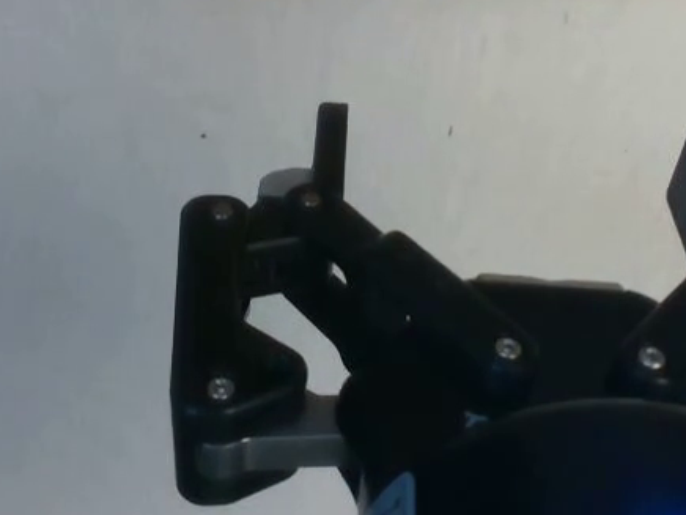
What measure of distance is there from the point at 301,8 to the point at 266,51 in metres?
0.025

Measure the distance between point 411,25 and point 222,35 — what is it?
8.4 cm

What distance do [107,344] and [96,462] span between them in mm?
81

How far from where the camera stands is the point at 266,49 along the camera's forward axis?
1.425ft

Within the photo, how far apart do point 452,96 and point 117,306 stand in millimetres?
201

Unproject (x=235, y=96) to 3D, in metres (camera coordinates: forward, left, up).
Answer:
(0.444, 0.050, 0.074)

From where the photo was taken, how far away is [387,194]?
469 millimetres

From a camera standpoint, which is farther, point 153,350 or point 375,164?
point 153,350

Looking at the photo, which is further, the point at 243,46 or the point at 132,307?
the point at 132,307

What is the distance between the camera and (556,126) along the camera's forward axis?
0.454 metres

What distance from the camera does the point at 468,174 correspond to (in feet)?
1.523

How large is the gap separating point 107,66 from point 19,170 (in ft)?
0.226

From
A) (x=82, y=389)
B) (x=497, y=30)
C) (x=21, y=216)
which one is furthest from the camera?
(x=82, y=389)

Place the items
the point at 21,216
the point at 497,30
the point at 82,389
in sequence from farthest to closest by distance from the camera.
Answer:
the point at 82,389 > the point at 21,216 > the point at 497,30

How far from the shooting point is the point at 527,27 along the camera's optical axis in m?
0.431

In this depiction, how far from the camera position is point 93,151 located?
0.456 m

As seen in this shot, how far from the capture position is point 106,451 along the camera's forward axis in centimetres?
54.2

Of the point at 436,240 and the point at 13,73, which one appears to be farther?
the point at 436,240

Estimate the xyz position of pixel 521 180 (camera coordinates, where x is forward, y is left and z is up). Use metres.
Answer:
(0.467, -0.087, 0.038)

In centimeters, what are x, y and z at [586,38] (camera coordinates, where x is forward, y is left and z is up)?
(43.4, -11.0, 9.9)

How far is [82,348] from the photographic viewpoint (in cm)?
50.9

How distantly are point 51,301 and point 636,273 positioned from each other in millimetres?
301

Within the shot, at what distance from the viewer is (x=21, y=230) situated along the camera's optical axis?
0.476m
